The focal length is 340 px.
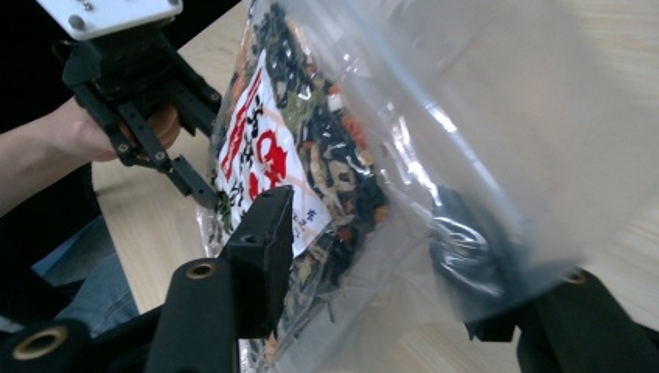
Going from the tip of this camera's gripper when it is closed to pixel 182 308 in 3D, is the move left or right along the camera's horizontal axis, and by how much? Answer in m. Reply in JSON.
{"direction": "left", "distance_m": 0.034}

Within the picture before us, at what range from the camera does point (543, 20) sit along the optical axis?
306 mm

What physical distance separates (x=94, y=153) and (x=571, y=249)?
1.171 ft

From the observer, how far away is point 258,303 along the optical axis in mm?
74

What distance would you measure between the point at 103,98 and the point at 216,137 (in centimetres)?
8.8

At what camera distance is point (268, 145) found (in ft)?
0.545

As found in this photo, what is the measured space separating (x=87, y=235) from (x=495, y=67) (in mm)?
1720

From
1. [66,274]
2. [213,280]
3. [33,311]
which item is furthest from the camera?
[66,274]

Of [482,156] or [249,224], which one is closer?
[249,224]

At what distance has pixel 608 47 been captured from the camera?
0.859 feet

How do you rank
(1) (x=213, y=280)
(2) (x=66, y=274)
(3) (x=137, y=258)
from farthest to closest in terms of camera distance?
1. (2) (x=66, y=274)
2. (3) (x=137, y=258)
3. (1) (x=213, y=280)

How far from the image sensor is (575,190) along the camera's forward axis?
20.8 cm

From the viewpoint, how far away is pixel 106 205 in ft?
1.292

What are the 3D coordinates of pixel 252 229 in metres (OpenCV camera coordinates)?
(-0.018, 0.010, 0.078)

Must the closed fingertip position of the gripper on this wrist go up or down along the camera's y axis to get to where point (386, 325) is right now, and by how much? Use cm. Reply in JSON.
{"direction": "down", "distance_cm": 7.6}

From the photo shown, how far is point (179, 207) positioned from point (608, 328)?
348 mm

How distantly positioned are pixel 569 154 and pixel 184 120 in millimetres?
281

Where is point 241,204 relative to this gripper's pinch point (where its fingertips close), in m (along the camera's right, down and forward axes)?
(-0.057, 0.003, 0.075)

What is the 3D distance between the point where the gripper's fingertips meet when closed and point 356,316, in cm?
11.9

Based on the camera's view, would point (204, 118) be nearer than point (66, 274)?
Yes

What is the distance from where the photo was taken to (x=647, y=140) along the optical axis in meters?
0.210

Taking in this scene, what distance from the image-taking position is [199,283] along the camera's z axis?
0.208ft

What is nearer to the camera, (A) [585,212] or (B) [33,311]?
(A) [585,212]

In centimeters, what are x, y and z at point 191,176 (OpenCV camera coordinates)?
(-9.1, -0.7, 22.4)

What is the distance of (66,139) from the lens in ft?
0.927

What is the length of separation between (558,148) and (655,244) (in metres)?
0.078

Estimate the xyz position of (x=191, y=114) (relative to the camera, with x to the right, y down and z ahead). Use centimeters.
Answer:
(-10.2, -5.3, 25.0)
